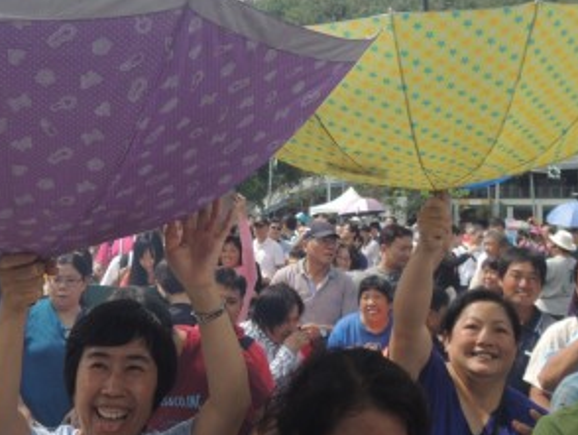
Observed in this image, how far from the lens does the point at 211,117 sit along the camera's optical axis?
1.74 meters

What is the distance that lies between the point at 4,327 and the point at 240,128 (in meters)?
0.78

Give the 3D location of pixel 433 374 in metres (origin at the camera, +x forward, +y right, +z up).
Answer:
(2.91, 0.48, -0.52)

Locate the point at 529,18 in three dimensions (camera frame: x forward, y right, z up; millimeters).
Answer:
(2448, 694, 576)

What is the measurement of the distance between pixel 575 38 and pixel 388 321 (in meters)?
2.54

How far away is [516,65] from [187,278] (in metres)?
1.14

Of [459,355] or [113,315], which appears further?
[459,355]

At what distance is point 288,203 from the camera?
55.1 metres

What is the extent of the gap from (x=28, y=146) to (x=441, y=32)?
1.36 m

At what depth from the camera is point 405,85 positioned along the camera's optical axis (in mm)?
2530

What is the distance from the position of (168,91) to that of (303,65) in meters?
0.37

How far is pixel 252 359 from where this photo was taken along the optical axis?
111 inches

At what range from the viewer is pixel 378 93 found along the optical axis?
257 cm

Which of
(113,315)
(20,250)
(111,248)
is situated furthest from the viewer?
(111,248)

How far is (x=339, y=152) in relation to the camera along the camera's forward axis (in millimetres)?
2842

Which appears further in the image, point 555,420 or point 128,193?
point 555,420

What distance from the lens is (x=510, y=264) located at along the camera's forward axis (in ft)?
17.4

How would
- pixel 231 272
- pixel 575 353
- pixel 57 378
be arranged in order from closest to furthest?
pixel 575 353
pixel 57 378
pixel 231 272

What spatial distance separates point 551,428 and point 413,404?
496 millimetres

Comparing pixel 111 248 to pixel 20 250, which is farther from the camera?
pixel 111 248

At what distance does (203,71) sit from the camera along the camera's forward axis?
1627mm

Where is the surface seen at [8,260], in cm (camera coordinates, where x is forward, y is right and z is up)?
(192, -65, -10)

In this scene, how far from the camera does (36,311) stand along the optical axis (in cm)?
447
